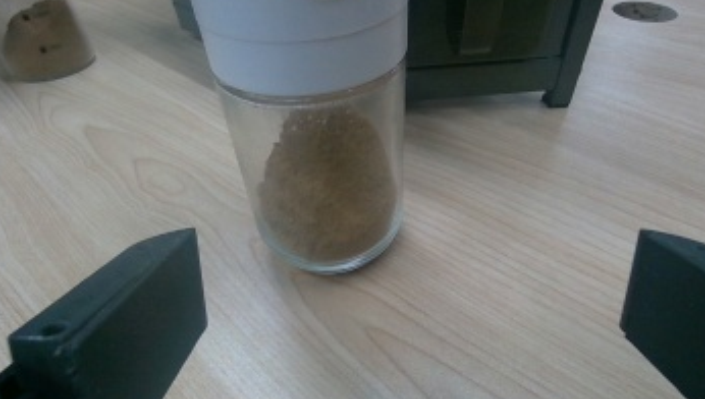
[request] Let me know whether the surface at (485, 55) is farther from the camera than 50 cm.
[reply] No.
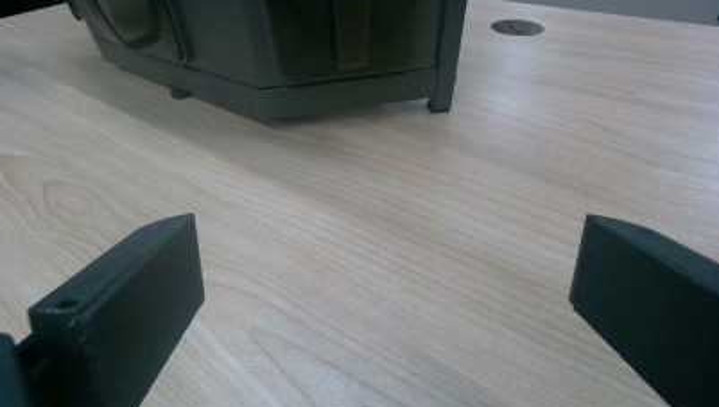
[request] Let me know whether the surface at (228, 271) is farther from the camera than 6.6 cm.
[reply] Yes.
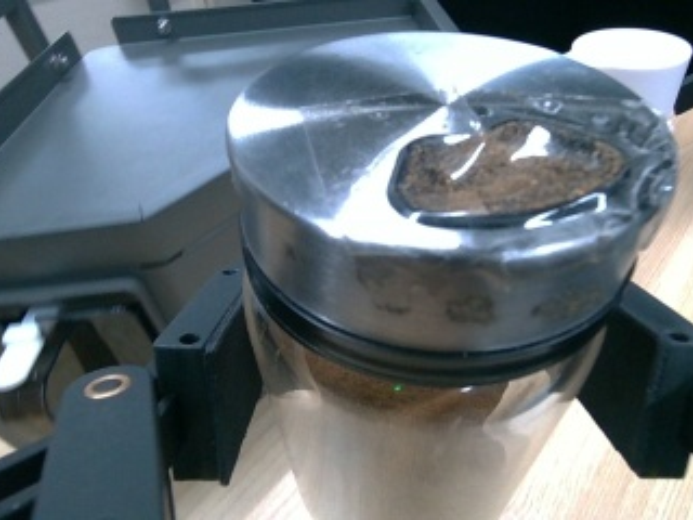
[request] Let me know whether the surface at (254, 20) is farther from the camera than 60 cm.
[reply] No.
